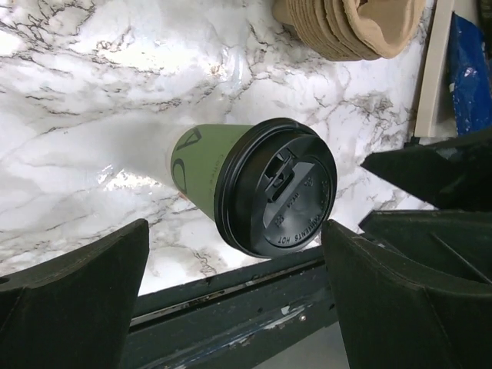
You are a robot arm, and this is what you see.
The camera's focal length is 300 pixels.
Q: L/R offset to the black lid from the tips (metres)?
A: That's 0.022 meters to the right.
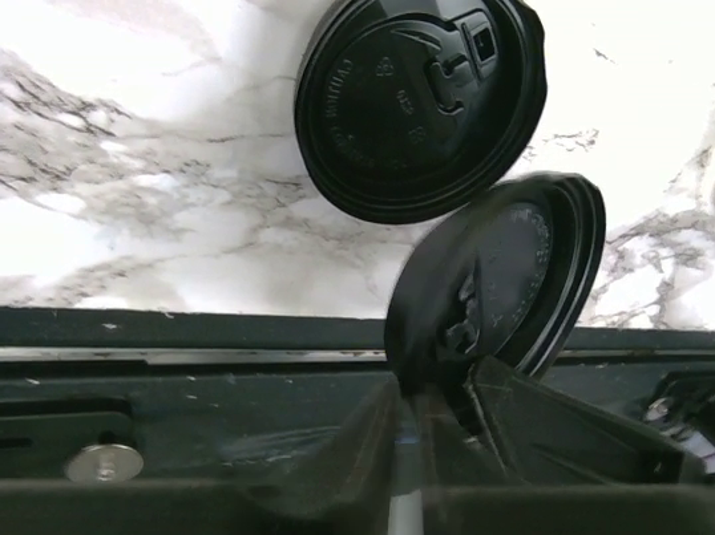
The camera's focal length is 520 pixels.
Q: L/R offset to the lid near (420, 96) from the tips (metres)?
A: That's 0.004 meters to the right.
